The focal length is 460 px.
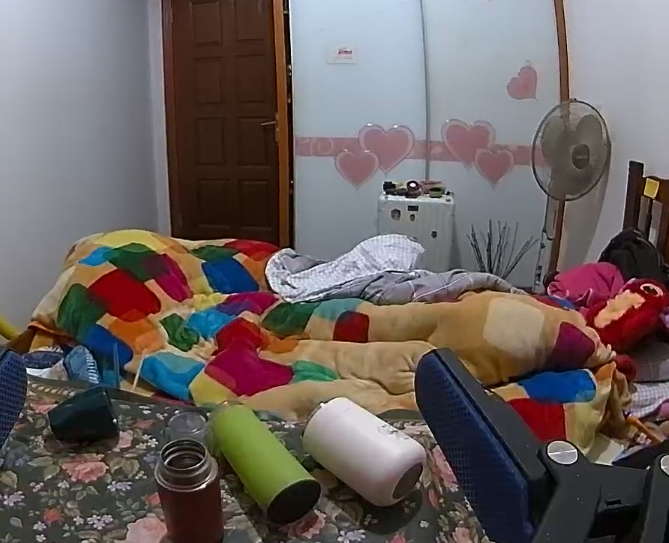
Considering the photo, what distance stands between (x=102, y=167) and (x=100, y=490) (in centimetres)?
227.3

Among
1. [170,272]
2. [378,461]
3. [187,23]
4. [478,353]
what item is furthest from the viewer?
[187,23]

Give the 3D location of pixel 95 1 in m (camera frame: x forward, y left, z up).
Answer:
(1.995, 1.253, 1.505)

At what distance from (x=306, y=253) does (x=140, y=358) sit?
5.497ft

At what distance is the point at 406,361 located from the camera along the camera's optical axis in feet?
2.921

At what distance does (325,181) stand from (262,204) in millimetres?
812

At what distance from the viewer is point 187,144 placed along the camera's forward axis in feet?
9.773

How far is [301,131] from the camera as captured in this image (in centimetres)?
232.7

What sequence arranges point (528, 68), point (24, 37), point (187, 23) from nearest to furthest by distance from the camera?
point (24, 37) → point (528, 68) → point (187, 23)

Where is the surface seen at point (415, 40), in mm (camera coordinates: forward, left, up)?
(2137, -469, 1141)

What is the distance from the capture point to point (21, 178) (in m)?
1.614

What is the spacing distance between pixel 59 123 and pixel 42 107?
5.95 inches

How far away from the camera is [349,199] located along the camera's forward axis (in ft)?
7.913

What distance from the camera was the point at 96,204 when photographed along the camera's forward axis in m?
2.277

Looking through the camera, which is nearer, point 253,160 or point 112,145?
point 112,145

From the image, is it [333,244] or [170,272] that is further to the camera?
[333,244]

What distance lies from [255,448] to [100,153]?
2312mm

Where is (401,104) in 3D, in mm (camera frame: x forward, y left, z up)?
(2248, -370, 827)

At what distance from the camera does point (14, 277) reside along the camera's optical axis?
161.5 centimetres

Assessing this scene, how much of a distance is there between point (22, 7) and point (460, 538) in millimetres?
2256

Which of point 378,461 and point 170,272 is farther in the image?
point 170,272

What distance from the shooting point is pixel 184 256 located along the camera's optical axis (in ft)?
4.130

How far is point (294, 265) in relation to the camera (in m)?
1.354
